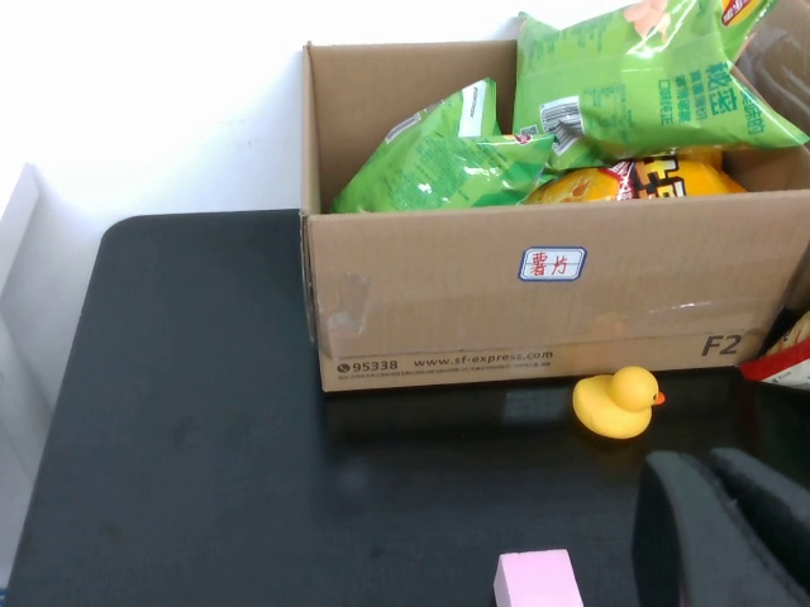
pos of the rubber duck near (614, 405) relative to cam, x right, y down, z forward, in centimeters
13.8, 5.9, 49.3

